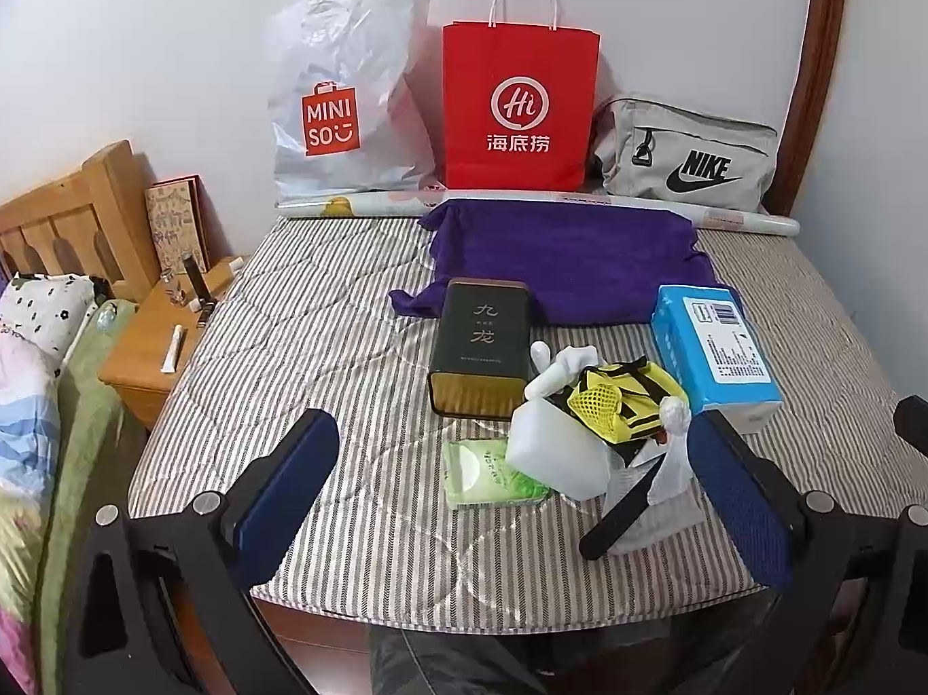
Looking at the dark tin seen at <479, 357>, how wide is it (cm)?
around 7.7 cm

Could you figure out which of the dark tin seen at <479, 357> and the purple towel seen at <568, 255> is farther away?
the purple towel

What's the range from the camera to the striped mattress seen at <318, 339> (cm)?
around 41.0 cm

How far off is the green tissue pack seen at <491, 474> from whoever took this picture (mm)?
around 284 mm

